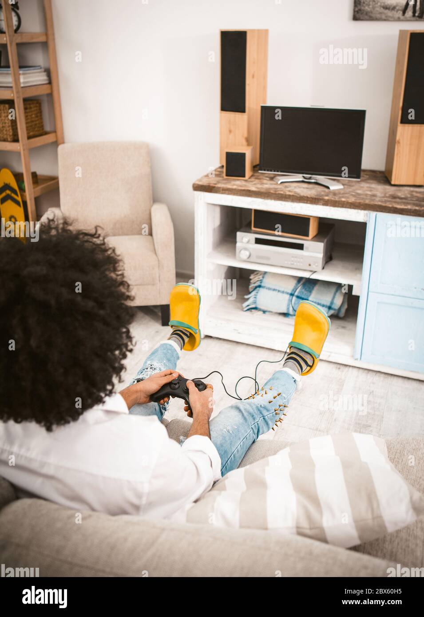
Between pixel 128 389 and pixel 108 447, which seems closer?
pixel 108 447

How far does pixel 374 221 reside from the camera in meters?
2.17

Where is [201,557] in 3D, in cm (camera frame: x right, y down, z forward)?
(-1, 35, 74)

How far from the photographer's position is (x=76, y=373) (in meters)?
0.88

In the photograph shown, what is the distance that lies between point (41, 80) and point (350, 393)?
8.18ft

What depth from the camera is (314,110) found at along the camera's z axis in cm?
234

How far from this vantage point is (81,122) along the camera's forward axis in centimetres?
328

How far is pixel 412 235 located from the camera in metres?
2.14

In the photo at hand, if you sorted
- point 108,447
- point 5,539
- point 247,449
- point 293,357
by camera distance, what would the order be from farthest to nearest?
point 293,357
point 247,449
point 108,447
point 5,539

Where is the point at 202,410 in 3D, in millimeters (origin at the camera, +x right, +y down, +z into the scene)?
(-27, 278, 1443)

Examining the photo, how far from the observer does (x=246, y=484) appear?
1.06 m

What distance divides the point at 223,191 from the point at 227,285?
710 mm

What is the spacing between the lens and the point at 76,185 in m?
2.97

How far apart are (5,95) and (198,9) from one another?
1.15 meters

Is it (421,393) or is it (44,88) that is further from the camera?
(44,88)

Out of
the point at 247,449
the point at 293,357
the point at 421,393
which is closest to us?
the point at 247,449

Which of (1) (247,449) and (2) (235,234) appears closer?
(1) (247,449)

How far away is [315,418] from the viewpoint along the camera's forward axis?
7.02ft

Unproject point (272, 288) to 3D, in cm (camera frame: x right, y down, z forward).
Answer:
(31, -10, 269)

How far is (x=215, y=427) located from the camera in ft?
4.53

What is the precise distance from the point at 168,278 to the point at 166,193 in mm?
754

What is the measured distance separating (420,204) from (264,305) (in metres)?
0.91
